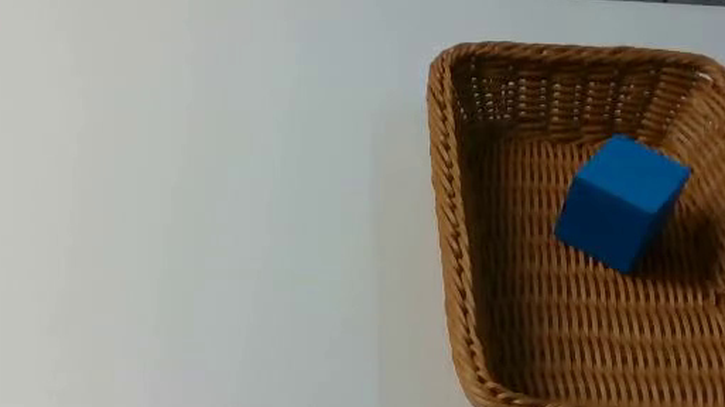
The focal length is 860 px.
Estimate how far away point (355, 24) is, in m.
0.709
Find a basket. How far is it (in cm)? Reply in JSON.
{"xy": [601, 339], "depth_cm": 48.7}
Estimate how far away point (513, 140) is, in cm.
60.1
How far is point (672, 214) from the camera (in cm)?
55.5
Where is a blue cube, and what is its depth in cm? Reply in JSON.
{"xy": [622, 202], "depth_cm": 48.7}
